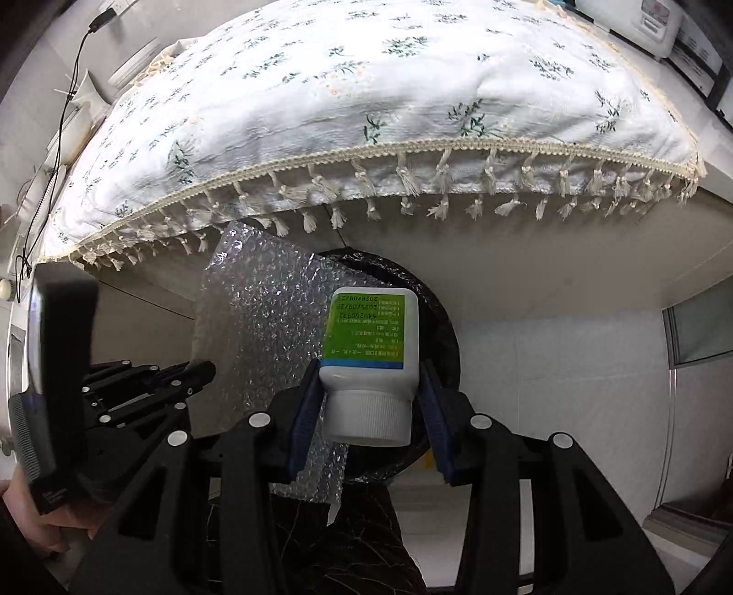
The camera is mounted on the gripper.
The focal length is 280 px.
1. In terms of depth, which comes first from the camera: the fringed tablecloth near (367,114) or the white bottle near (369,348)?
white bottle
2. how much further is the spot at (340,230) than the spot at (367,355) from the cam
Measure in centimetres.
20.7
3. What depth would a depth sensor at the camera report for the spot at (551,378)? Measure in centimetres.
79.7
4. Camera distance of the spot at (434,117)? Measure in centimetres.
13.6
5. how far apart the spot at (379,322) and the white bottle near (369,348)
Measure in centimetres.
1.1
